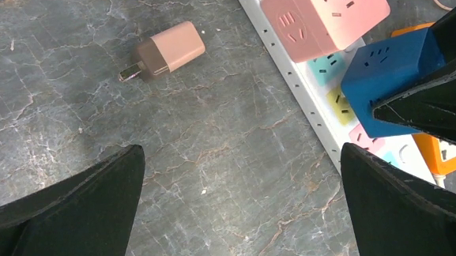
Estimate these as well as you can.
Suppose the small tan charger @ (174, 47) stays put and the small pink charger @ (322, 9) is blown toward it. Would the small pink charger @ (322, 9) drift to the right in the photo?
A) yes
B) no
B)

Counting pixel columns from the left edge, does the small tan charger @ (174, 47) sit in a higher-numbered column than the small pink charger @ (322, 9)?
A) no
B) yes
A)

